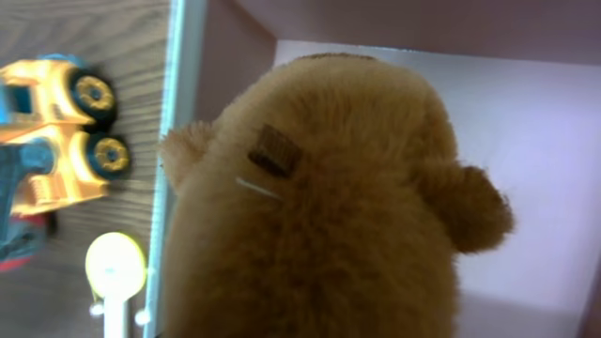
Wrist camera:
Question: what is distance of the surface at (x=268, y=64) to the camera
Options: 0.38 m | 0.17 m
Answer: 0.17 m

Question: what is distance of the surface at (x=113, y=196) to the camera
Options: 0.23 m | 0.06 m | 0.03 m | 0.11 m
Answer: 0.23 m

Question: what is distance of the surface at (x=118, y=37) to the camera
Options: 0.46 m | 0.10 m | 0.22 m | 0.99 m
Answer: 0.22 m

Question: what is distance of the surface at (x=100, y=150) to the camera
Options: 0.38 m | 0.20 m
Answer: 0.20 m

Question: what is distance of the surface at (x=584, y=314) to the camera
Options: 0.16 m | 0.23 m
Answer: 0.16 m

